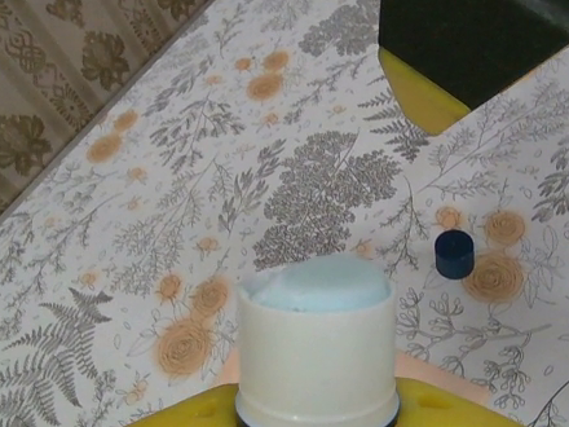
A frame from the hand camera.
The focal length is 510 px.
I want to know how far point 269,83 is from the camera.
Looks like 20.7 in.
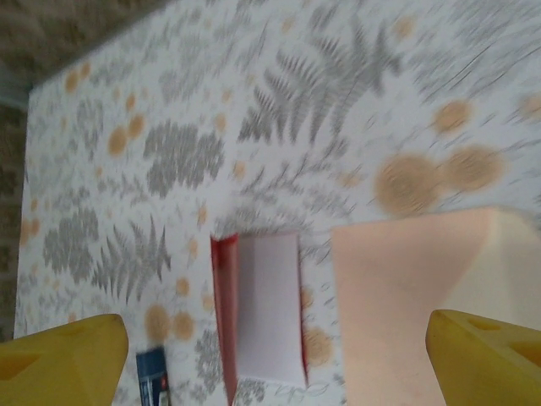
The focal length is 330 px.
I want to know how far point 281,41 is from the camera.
Looks like 12.1 in.
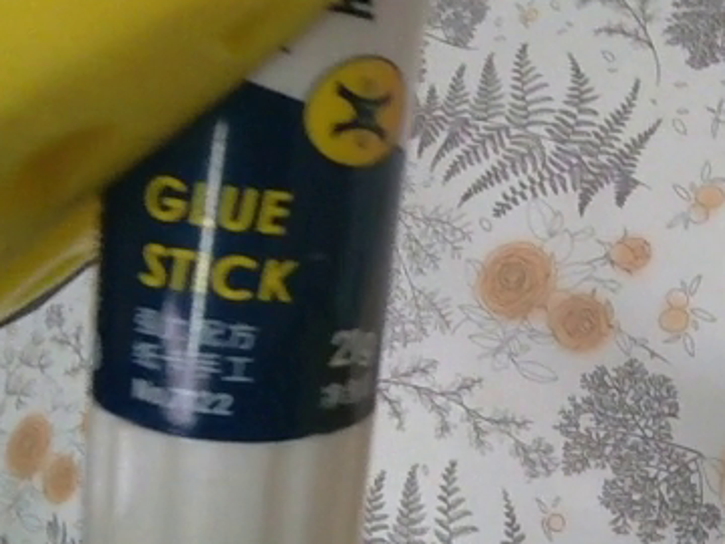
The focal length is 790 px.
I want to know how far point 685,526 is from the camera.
Looks like 12.0 in.
